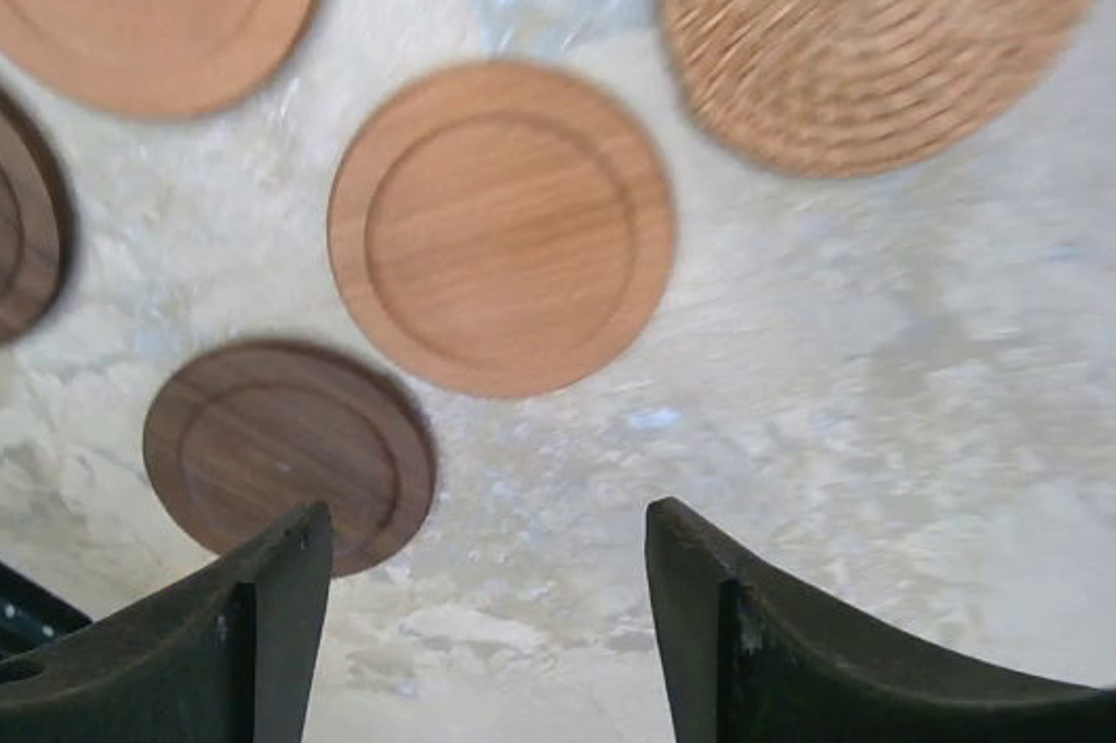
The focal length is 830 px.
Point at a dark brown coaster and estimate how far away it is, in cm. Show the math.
Location: (289, 453)
Endpoints: (144, 424), (435, 480)
Apparent size = sqrt((435 - 144)^2 + (480 - 424)^2) = 296 px
Actual size ≈ 9.1 cm
Depth = focal length * actual size / apparent size = 830 * 9.1 / 296 = 25.5 cm
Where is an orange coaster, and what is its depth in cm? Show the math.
Location: (502, 226)
Endpoints: (327, 229), (676, 229)
Apparent size = 676 - 327 = 349 px
Actual size ≈ 8.9 cm
Depth = focal length * actual size / apparent size = 830 * 8.9 / 349 = 21.2 cm
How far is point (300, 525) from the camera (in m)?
0.128
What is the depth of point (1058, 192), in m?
0.210
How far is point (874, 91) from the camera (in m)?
0.193
